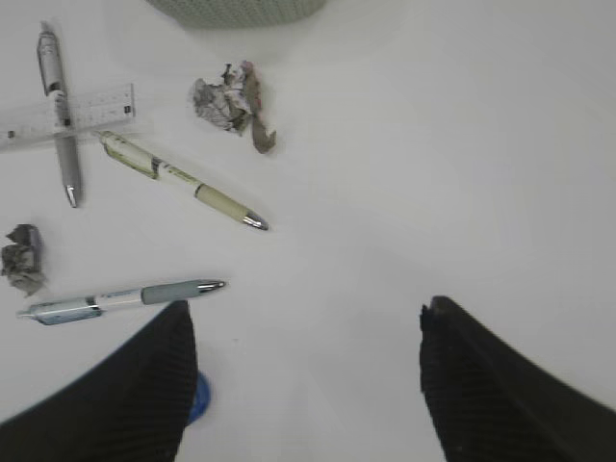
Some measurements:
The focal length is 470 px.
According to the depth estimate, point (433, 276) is 30.0 centimeters from the camera.
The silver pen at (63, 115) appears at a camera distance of 34.3 centimeters.
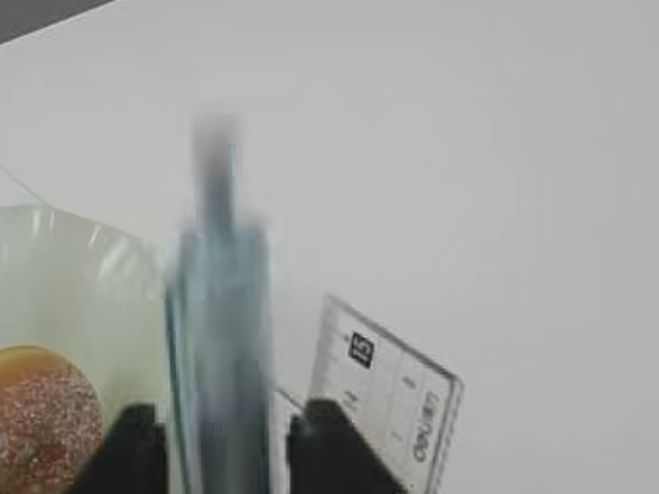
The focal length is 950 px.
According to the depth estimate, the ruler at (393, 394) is 15.6 centimeters from the camera.
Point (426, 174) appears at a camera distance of 49.4 centimeters.
